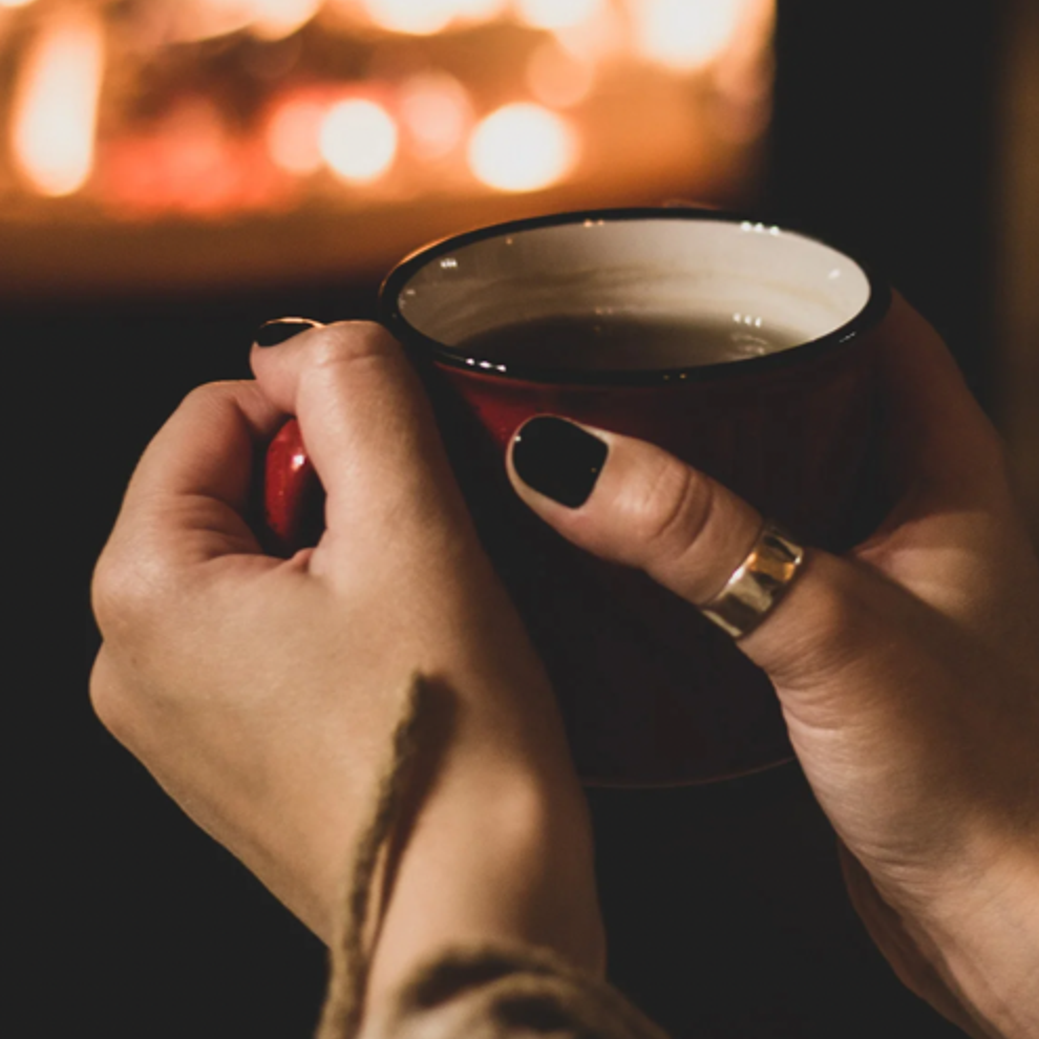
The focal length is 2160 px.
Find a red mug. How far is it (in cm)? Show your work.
Position in the image: (689, 412)
Opposite edges: (620, 208), (658, 786)
Size in pixels = √((658 - 620)² + (786 - 208)²) = 579 px
Real size ≈ 10.2 cm
Depth = focal length × real size / size in pixels = 2160 × 10.2 / 579 = 38.1 cm
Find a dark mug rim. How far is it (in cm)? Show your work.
Position in the image: (622, 372)
Opposite edges: (380, 303), (884, 315)
Size in pixels = √((884 - 380)² + (315 - 303)²) = 504 px
Real size ≈ 8.7 cm
Depth = focal length × real size / size in pixels = 2160 × 8.7 / 504 = 37.3 cm
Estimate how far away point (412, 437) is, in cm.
36.7
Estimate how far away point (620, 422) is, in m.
0.355
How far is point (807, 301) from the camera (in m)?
0.411
